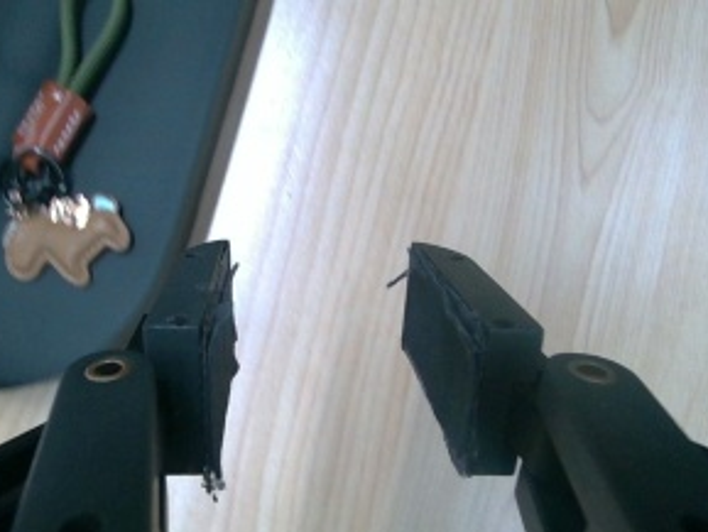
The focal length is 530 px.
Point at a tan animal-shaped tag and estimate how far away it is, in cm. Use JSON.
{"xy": [60, 234], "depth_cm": 23.8}
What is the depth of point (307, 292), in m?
0.238
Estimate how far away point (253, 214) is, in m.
0.242
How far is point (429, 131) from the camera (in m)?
0.243
